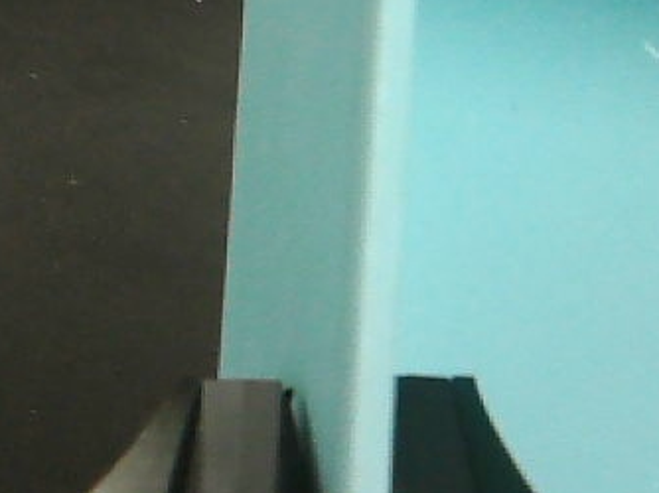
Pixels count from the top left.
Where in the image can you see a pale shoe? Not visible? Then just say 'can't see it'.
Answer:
can't see it
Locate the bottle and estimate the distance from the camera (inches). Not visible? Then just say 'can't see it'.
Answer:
can't see it
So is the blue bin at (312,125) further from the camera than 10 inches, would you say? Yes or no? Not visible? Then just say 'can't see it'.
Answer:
no
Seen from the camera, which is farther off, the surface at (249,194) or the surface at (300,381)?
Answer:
the surface at (249,194)
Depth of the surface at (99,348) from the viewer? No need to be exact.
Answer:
approx. 23 inches
